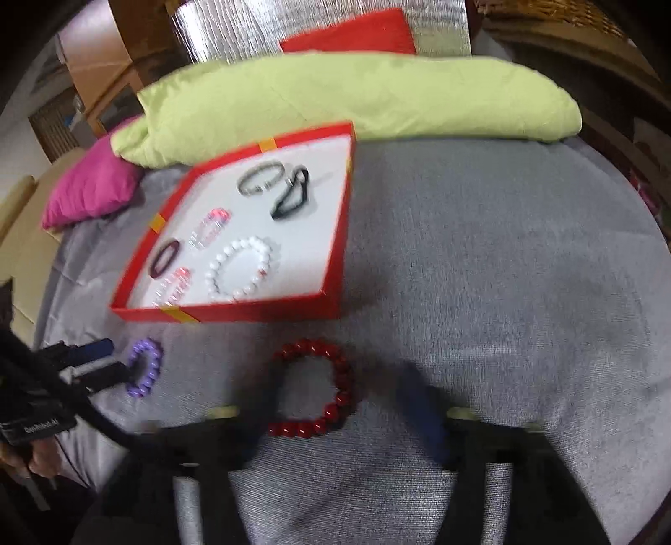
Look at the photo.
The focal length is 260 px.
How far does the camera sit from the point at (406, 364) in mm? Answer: 137 millimetres
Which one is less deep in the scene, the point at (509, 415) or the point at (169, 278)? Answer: the point at (509, 415)
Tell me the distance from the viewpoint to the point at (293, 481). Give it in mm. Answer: 115 millimetres
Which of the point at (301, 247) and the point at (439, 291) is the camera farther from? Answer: the point at (301, 247)
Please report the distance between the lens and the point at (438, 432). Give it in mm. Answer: 70 millimetres
